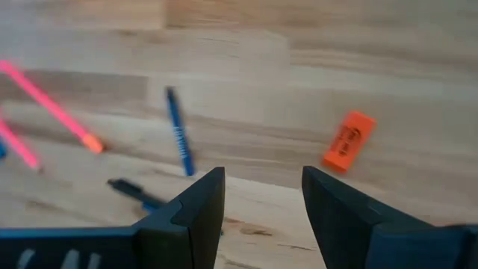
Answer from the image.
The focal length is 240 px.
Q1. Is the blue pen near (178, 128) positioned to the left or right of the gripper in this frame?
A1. left

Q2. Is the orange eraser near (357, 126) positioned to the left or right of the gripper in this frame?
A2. right

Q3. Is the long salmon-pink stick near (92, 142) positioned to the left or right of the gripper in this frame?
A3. left

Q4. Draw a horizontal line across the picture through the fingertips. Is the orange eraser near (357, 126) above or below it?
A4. above

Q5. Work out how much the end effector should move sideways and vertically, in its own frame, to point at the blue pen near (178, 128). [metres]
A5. left by 0.075, down by 0.021

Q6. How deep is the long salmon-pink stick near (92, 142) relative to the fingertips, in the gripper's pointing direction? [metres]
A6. 0.152

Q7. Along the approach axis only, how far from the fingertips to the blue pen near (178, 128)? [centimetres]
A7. 12.7

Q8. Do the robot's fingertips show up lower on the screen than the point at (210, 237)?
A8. no

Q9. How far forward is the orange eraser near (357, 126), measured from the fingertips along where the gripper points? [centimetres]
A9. 8.0

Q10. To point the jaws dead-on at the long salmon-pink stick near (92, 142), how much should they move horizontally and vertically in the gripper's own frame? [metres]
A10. left by 0.181, down by 0.046

